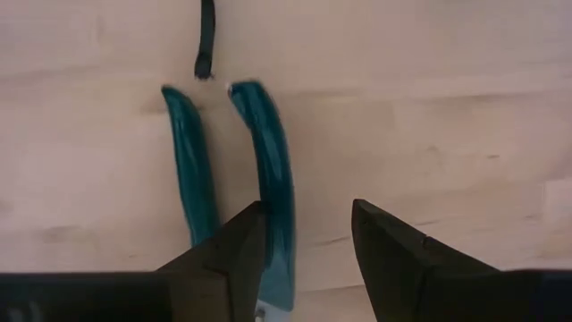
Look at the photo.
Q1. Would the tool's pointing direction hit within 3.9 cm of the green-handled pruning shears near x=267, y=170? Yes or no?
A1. yes

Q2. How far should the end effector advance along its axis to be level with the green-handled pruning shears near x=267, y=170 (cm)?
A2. 0.8 cm

